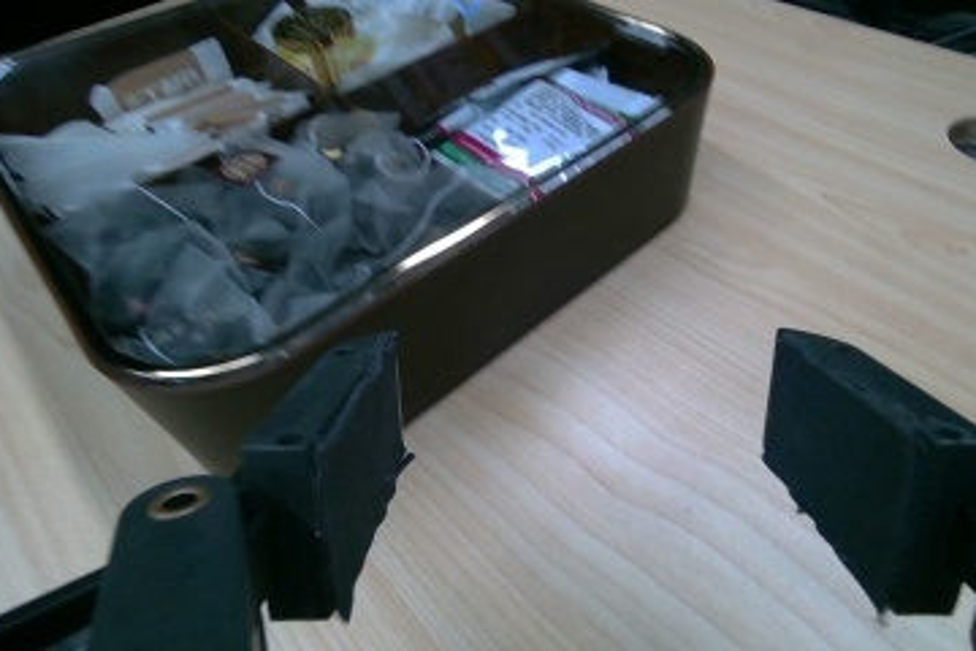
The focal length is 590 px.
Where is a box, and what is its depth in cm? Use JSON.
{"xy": [524, 250], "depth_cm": 20.2}
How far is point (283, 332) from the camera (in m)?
0.16
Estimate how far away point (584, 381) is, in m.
0.22
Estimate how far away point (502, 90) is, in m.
0.26
